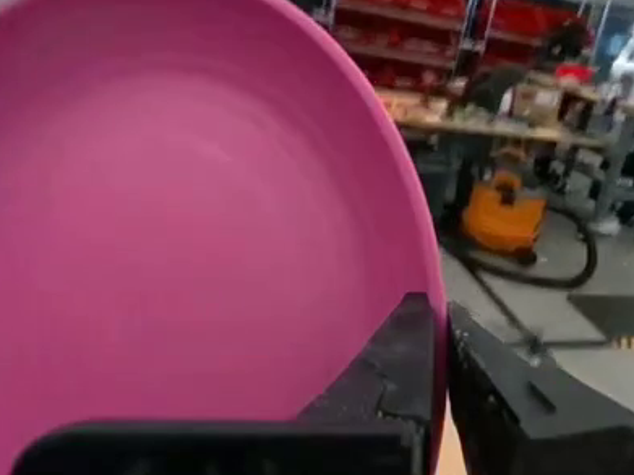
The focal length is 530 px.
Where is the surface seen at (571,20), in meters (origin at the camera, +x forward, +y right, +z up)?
(3.988, 2.069, 1.770)

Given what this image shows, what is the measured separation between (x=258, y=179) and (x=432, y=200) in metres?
3.070

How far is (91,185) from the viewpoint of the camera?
0.497 feet

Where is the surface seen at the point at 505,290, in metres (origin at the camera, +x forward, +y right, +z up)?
(2.598, 0.964, -0.274)

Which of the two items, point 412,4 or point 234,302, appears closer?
point 234,302

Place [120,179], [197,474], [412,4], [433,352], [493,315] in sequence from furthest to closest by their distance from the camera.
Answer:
[412,4] > [493,315] > [120,179] > [433,352] > [197,474]

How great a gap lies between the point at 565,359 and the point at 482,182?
3.845 feet

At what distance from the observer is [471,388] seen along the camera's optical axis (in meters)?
0.077

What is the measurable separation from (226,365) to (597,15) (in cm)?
511.9

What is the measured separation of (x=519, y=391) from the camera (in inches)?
2.48

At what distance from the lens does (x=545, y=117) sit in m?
3.397

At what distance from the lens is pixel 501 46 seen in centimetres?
402.6

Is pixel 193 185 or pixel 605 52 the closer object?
pixel 193 185

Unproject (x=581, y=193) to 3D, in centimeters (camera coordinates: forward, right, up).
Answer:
(380.9, 203.1, 33.5)

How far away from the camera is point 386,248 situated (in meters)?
0.128

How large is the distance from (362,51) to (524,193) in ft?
5.623

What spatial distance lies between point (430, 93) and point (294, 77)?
3.477 m

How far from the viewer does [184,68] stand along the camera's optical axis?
0.146 m

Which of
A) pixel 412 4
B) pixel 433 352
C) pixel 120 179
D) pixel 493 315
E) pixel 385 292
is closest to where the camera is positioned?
pixel 433 352

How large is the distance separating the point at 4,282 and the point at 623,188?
13.072 ft

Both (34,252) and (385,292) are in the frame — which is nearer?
(385,292)

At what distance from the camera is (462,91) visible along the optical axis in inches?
131.88

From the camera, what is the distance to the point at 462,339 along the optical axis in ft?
0.267
